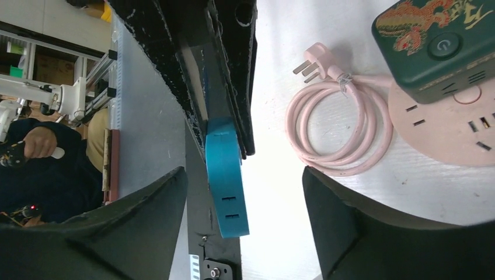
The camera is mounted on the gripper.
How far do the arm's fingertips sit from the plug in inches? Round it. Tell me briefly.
Right now, the plug is 6 in from the gripper tips.
